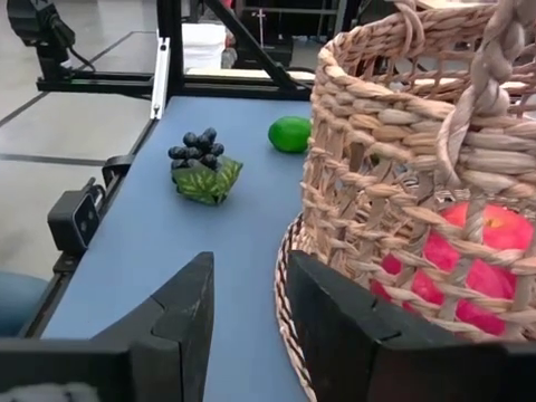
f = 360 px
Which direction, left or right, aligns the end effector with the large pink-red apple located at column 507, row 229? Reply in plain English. From the hand's current position, the large pink-red apple located at column 507, row 229 is to the right.
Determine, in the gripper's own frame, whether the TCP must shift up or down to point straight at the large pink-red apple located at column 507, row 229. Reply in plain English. In the gripper frame, pointing straight at the large pink-red apple located at column 507, row 229 requires the gripper to move down.
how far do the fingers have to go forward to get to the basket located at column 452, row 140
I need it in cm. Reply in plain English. In the gripper's forward direction, the gap from the tips to the basket located at column 452, row 140 measures 3.6 cm.
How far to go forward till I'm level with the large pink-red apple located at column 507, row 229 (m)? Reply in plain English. The forward distance from the fingertips along the approach axis to the large pink-red apple located at column 507, row 229 is 0.134 m.
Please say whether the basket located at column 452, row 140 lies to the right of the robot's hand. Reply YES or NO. YES.
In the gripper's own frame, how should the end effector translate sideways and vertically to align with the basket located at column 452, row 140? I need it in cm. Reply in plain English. In the gripper's frame, pointing the fingers straight at the basket located at column 452, row 140 calls for a shift of 7.7 cm right and 3.1 cm up.
